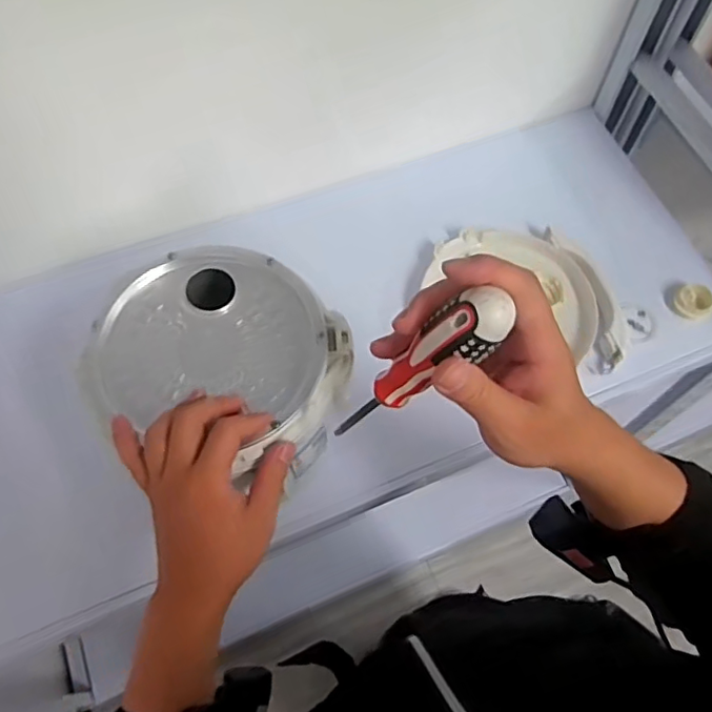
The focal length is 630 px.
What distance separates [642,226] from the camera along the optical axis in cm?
88.2

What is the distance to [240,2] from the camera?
0.736 metres

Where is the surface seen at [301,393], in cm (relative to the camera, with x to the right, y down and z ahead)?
(-4.4, 3.1, 51.7)

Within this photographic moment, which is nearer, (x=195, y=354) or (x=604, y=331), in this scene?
(x=195, y=354)

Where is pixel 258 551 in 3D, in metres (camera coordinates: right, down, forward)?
(-0.071, 0.144, 0.467)

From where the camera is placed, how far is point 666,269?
2.827 feet

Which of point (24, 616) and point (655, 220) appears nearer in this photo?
point (655, 220)

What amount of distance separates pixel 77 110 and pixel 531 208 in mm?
590

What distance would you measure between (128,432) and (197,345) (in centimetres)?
9.3

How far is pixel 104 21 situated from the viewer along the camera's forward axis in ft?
2.355

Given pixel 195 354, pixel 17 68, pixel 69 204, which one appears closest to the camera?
pixel 195 354

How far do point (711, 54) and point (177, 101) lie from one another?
841 millimetres

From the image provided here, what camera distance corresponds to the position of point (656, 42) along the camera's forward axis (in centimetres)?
82.6

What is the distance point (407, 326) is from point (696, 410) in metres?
1.941

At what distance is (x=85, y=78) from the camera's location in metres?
0.735

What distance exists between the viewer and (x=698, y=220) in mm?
1560

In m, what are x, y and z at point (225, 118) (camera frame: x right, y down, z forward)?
(-0.160, -0.293, 0.788)

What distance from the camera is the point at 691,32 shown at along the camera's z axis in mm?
828

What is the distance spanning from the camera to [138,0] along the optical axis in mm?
719

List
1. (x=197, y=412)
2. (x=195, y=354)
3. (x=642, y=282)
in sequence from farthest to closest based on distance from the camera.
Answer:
(x=642, y=282)
(x=195, y=354)
(x=197, y=412)

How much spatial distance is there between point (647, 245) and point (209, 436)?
70.4cm

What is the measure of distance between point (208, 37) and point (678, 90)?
0.615 m

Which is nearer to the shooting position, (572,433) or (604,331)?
(572,433)
